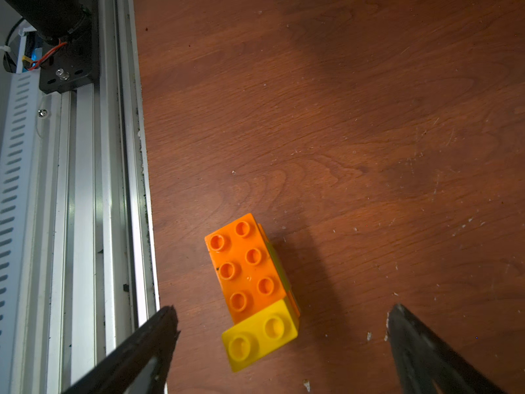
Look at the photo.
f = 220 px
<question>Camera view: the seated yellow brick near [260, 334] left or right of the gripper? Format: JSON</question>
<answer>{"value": "left"}</answer>
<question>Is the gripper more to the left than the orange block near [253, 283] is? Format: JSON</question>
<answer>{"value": false}</answer>
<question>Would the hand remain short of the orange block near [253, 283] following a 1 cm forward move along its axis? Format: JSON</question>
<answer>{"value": true}</answer>
